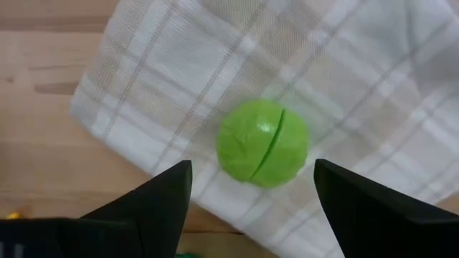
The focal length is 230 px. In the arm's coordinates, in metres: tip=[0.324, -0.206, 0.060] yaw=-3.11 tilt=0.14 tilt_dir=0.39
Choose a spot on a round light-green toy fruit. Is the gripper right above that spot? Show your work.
Round light-green toy fruit: at (263, 142)
Where the gripper would land: (257, 159)
Offset right in the image ≈ 0.002 m
Offset up in the image ≈ 0.009 m
Image right, in the arm's axes = (cos(yaw), sin(yaw)) = (cos(-3.11), sin(-3.11)) = (-1.000, -0.032)
Image up, in the arm's axes = (-sin(yaw), cos(yaw)) = (0.032, -1.000)
Move = offset right · image right + offset up · image up = 0.002 · (-1.000, -0.032) + 0.009 · (0.032, -1.000) = (-0.002, -0.009) m
Goal = tip + move = (0.324, -0.206) + (-0.002, -0.009) = (0.322, -0.215) m
Length of the move = √((-0.002)² + (-0.009)²) = 0.009 m
Lined up (within 0.02 m)? 0.009 < 0.02, so yes
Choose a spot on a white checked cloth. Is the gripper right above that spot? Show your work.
White checked cloth: at (373, 79)
Where the gripper would land: (257, 159)
Offset right in the image ≈ 0.063 m
Offset up in the image ≈ 0.034 m
Image right, in the arm's axes = (cos(yaw), sin(yaw)) = (cos(-3.11), sin(-3.11)) = (-1.000, -0.032)
Image up, in the arm's axes = (-sin(yaw), cos(yaw)) = (0.032, -1.000)
Move = offset right · image right + offset up · image up = 0.063 · (-1.000, -0.032) + 0.034 · (0.032, -1.000) = (-0.062, -0.036) m
Goal = tip + move = (0.324, -0.206) + (-0.062, -0.036) = (0.262, -0.242) m
Length of the move = √((-0.062)² + (-0.036)²) = 0.072 m
Lined up (within 0.02 m)? 0.072 ≥ 0.02, so no
